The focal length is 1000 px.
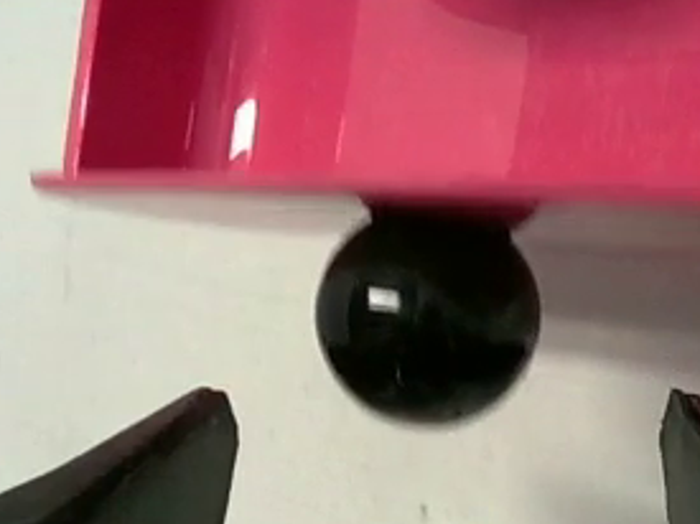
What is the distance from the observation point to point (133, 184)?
0.643 feet

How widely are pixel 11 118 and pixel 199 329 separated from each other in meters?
0.183

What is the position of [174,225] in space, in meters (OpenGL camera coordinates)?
(-0.060, 0.013, -0.363)

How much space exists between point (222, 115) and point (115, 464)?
11.4 centimetres

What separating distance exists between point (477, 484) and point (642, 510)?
0.158 ft

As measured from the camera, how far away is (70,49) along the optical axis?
43.6 cm

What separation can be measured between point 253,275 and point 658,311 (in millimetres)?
149

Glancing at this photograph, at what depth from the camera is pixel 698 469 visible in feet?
0.409

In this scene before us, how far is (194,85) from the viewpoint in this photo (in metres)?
0.213

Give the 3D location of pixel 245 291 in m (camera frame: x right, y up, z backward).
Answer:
(-0.032, -0.010, -0.327)

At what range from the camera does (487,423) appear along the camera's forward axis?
246mm

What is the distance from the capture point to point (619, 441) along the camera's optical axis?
0.711 ft

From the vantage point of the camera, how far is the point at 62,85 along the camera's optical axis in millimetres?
437

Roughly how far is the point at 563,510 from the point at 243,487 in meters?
0.123

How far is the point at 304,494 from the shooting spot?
11.57 inches

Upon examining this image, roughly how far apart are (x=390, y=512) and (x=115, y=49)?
13.9 centimetres

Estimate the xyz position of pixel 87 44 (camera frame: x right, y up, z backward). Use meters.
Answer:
(-0.048, 0.041, -0.197)

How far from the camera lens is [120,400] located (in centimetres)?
37.5
